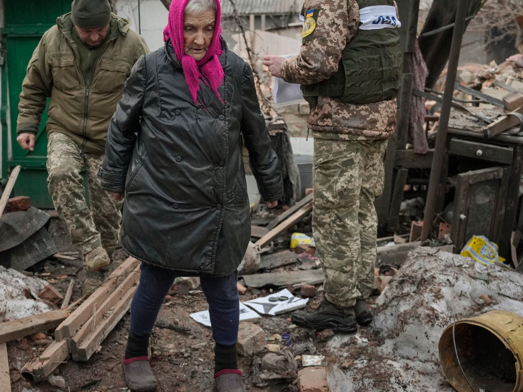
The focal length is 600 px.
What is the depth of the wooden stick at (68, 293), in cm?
479.7
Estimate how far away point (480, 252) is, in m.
5.184
